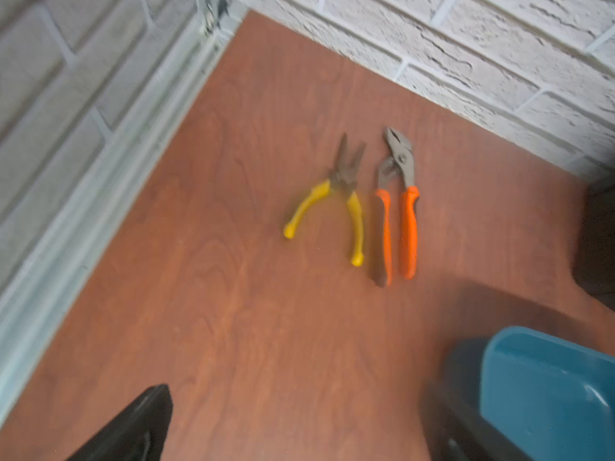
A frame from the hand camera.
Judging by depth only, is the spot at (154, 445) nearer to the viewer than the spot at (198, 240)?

Yes.

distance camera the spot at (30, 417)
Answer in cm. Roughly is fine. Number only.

20

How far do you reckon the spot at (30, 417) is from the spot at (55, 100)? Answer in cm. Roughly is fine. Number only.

25

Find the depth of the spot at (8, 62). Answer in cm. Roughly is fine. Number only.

19

